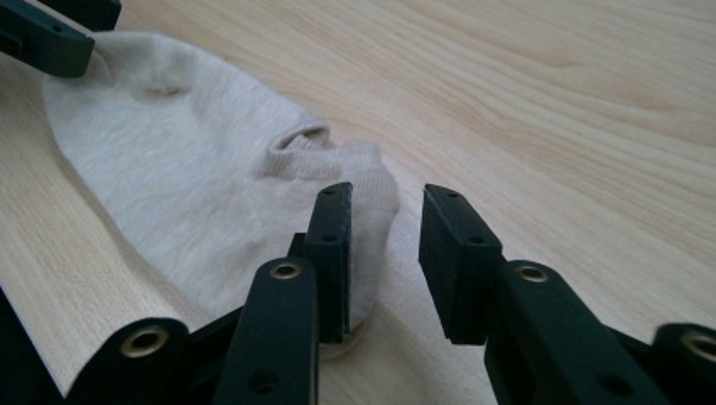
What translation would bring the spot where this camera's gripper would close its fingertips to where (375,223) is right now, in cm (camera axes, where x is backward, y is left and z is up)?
(-1.0, 0.3, -0.1)

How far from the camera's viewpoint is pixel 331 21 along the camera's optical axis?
22.7 cm

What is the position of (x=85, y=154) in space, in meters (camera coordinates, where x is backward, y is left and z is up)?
(-0.159, 0.119, 0.021)

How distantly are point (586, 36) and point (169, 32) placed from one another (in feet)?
0.82

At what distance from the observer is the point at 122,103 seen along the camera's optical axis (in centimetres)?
16.9

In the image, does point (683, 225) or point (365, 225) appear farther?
point (683, 225)

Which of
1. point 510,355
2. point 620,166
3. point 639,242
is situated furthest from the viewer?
point 620,166

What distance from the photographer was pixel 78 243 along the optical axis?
143mm

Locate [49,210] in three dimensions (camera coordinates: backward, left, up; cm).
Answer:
(-15.2, 12.8, -0.3)

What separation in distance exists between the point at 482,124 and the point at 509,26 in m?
0.09

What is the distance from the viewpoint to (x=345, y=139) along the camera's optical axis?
0.564ft

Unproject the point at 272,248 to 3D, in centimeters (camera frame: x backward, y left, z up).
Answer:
(-11.4, 2.6, -1.5)

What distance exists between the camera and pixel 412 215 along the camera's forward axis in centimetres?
14.8

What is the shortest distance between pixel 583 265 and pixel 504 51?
13.1 cm

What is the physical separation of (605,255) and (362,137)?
0.11 metres

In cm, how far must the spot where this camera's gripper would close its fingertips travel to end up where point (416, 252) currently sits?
2.9

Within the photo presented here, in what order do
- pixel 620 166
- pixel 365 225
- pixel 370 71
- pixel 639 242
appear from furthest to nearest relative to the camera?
pixel 370 71 → pixel 620 166 → pixel 639 242 → pixel 365 225

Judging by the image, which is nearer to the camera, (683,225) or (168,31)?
(683,225)

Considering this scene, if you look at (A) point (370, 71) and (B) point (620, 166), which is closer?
(B) point (620, 166)

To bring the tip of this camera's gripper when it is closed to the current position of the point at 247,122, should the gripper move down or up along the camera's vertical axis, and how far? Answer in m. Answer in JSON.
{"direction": "up", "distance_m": 0.040}

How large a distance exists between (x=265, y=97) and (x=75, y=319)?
11.1 centimetres

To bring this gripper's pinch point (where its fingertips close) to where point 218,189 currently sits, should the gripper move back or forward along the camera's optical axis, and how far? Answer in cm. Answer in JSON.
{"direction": "forward", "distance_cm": 2.3}

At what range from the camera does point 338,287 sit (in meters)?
0.07

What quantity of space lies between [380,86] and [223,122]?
0.08m

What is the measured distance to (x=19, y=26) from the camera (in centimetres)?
13.5

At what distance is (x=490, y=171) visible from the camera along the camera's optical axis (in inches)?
6.32

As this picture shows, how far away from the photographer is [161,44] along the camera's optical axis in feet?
0.55
